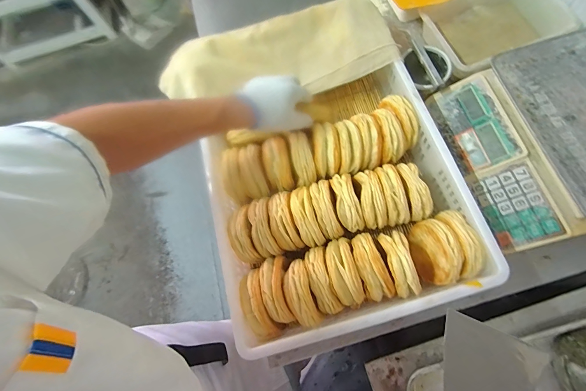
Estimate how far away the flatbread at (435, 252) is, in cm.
51.1
